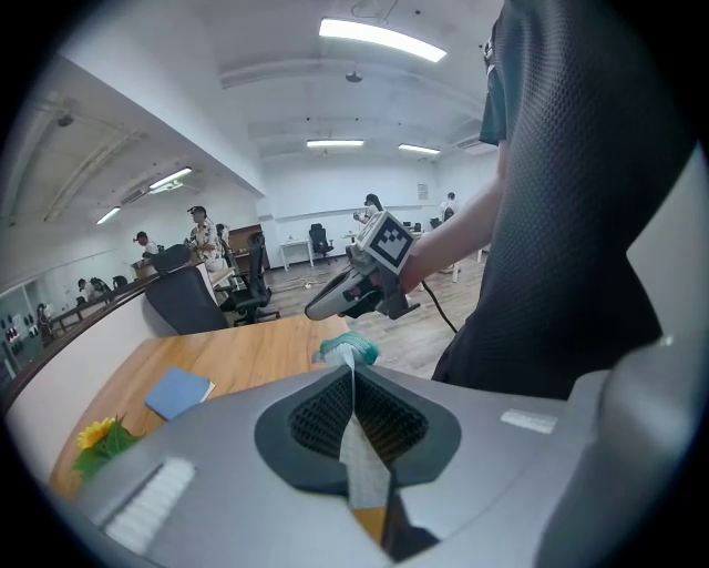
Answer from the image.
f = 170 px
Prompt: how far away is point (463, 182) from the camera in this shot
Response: 381 cm

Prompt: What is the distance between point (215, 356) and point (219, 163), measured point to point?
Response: 243 cm

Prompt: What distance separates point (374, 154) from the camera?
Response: 405 cm

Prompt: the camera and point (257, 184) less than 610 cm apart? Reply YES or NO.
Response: YES

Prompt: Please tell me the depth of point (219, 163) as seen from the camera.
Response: 152 cm

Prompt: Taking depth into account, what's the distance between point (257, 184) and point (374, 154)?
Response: 324 cm

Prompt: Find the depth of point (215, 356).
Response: 43 cm

